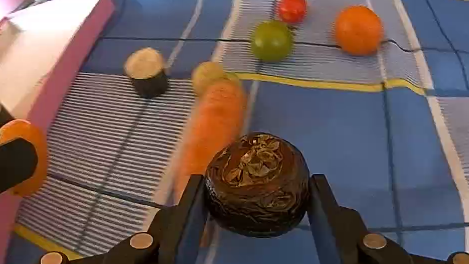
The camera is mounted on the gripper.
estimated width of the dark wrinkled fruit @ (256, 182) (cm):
3.8
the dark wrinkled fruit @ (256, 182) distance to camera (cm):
10.7
